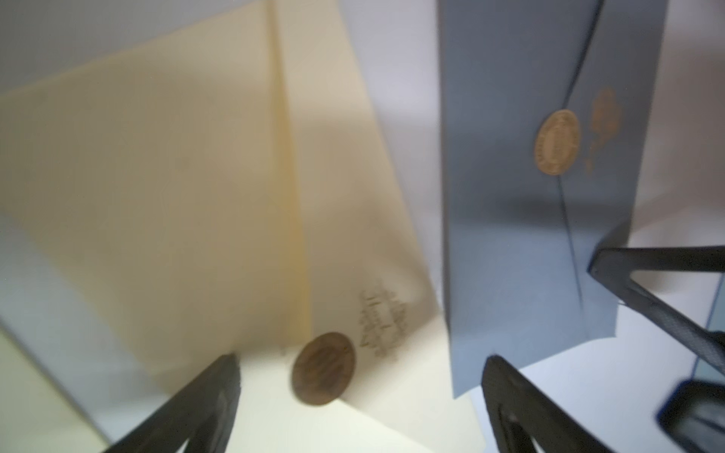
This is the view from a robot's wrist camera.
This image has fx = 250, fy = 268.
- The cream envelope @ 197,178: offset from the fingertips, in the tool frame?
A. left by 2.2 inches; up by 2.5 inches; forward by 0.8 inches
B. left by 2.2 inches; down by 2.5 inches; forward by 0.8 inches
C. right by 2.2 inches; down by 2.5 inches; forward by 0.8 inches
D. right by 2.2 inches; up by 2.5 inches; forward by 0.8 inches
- A.
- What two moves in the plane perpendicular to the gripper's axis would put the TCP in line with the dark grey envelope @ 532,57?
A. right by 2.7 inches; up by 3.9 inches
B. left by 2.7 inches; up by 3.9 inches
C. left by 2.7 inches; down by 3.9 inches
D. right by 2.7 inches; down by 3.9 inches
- A.
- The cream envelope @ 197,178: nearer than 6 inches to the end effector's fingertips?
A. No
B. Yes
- B.
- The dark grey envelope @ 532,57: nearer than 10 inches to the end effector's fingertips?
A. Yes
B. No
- A.
